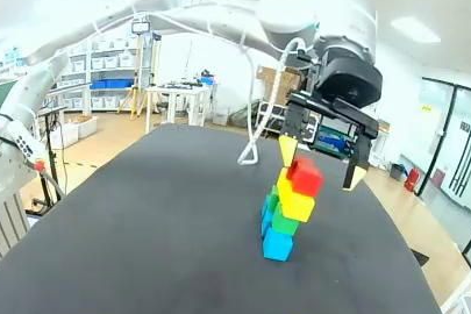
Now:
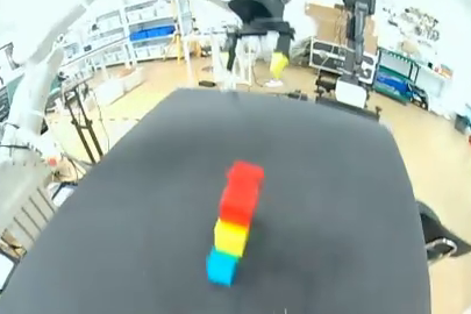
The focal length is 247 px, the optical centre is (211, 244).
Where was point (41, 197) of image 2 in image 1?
[16, 208]
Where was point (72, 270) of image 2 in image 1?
[95, 256]
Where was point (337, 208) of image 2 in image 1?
[338, 213]
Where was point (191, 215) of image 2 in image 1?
[225, 211]
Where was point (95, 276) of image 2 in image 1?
[131, 260]
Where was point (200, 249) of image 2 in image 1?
[246, 236]
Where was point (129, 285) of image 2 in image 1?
[181, 267]
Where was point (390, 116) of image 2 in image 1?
hidden
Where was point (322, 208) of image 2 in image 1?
[328, 212]
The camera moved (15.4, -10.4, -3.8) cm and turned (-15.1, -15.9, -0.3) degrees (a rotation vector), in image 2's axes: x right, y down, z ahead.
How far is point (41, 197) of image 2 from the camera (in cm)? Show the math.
Same point in image 1: (16, 208)
Lens distortion: too large to triangulate
Estimated depth ≈ 62.6 cm
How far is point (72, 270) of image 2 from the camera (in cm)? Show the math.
Same point in image 1: (95, 256)
Lens distortion: too large to triangulate
Estimated depth ≈ 33.8 cm
